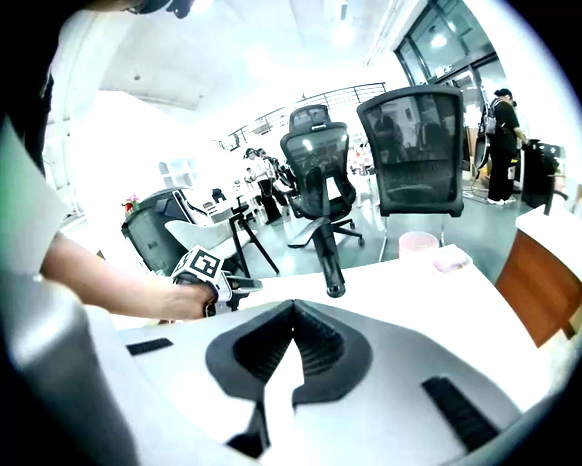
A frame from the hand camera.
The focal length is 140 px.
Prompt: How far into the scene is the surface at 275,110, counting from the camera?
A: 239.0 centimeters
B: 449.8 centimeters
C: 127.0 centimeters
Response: B

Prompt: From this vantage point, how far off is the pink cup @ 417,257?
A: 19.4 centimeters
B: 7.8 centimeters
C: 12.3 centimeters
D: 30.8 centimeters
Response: A

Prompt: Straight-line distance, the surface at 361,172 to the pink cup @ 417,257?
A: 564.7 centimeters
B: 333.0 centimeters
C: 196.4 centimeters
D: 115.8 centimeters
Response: C

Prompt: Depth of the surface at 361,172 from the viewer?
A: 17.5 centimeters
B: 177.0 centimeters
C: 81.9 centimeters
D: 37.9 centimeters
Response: B

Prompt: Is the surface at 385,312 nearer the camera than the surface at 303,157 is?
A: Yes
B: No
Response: A

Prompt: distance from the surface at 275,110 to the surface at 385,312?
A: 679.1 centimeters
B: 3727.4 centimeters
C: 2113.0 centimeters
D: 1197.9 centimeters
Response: A

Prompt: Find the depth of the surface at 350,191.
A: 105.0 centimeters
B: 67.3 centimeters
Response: A

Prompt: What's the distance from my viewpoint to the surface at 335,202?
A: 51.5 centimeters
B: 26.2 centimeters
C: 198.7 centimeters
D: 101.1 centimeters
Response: D

